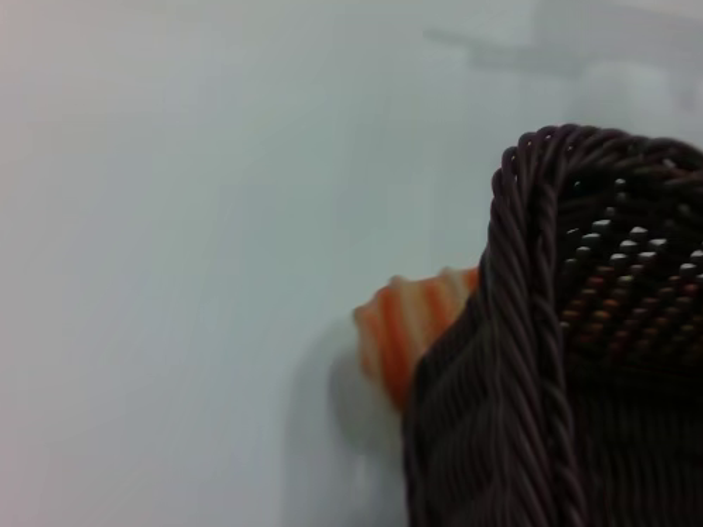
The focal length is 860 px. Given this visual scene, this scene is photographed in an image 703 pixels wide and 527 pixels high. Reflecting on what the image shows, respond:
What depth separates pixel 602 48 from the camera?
0.551 m

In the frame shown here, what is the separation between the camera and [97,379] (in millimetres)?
380

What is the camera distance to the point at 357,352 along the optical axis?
40.7 cm

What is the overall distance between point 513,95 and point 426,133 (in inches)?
2.61

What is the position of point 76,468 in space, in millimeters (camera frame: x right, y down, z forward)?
(-114, 85, 357)

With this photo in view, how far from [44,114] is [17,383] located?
0.159 metres

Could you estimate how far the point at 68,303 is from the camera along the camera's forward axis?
15.69 inches

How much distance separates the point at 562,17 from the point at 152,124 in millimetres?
276

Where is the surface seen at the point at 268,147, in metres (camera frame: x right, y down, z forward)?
(-0.045, -0.064, 0.467)

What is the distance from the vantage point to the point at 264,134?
0.471 metres

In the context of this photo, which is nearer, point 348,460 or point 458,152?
point 348,460

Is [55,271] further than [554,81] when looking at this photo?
No

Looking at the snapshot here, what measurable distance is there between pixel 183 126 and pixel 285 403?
0.564 feet

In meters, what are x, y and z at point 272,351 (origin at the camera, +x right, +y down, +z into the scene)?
(-0.037, 0.041, 0.400)

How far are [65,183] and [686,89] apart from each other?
0.375 metres

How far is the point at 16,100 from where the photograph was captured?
463 millimetres

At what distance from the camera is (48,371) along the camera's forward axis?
0.379 metres

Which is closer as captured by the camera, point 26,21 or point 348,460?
point 348,460

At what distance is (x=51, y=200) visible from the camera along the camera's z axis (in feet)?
1.407

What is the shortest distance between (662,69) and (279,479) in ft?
1.182

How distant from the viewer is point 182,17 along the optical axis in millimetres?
513
